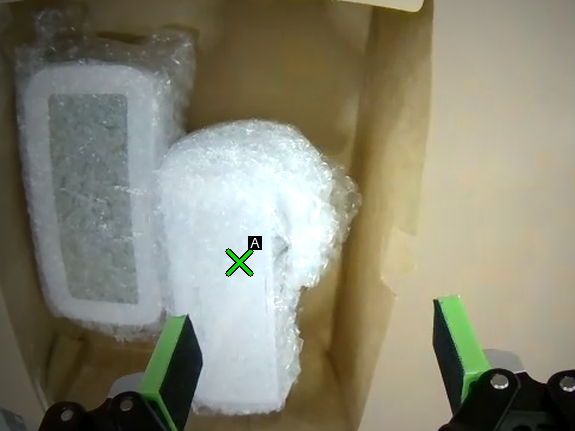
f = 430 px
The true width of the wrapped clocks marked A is 7.1 cm.
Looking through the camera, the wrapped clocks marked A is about 17.3 cm away.
